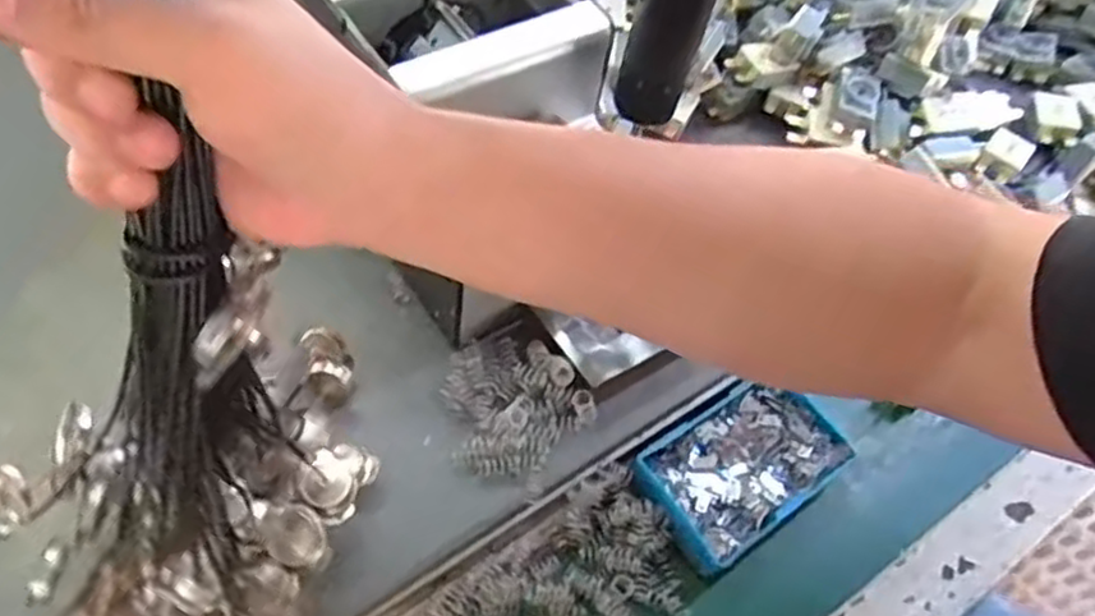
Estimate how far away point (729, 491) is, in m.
0.453
